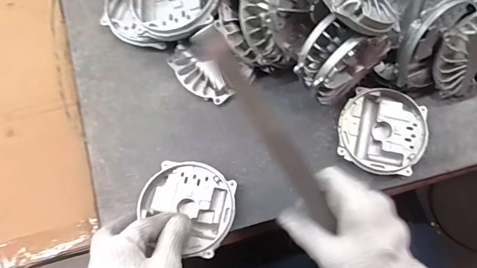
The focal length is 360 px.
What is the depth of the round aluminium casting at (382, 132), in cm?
45.7
